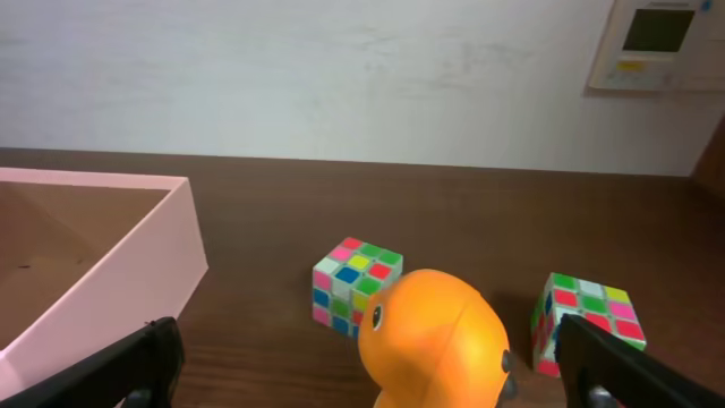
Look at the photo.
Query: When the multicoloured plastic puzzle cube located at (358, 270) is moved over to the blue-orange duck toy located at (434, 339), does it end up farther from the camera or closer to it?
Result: Closer.
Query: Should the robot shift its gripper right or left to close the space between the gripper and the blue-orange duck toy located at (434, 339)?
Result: Right.
